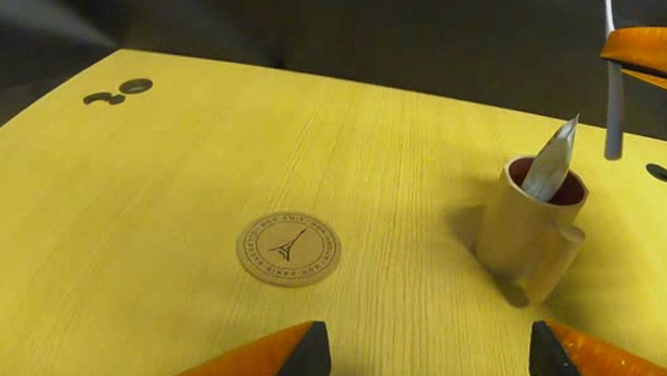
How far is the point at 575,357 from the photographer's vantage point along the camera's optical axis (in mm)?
106

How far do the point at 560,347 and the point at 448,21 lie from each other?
51.9cm

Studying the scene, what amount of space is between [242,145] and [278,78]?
0.202 m

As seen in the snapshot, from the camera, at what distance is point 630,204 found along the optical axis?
44.0cm

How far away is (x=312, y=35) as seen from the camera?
1.897ft

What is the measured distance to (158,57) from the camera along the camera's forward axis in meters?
0.657

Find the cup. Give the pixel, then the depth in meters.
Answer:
(528,232), 0.301 meters

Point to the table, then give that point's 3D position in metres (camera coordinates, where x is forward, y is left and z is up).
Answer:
[131,191], at (0.395, 0.215, -0.009)

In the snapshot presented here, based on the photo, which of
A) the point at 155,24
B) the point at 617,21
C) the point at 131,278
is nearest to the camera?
the point at 131,278

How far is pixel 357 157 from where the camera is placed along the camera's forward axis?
0.481 m

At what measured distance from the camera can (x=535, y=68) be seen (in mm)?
528

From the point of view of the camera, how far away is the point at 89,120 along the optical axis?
0.489 meters

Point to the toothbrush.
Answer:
(615, 89)

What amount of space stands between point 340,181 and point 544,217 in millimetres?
224

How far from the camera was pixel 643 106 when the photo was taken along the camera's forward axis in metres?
0.526

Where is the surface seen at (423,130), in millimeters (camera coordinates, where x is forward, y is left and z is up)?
(544, -122, 89)

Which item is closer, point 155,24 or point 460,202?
point 460,202

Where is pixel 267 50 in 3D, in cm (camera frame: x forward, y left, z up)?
(61.7, 11.4, 24.3)

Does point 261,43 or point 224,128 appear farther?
point 261,43

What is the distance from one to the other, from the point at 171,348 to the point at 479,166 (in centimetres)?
41.2
